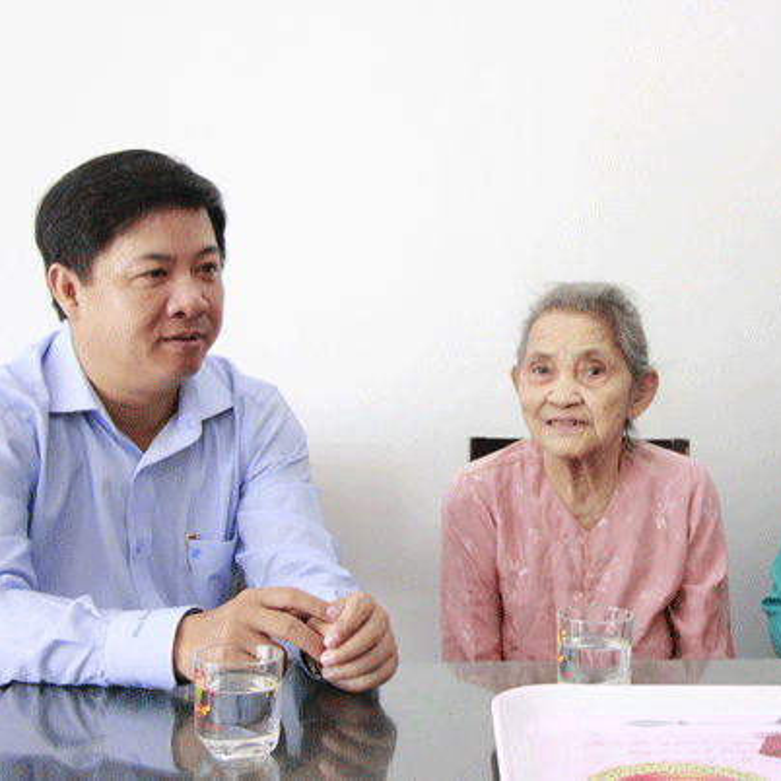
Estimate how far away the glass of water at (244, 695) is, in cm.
92.6
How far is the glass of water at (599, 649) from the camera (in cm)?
111.9
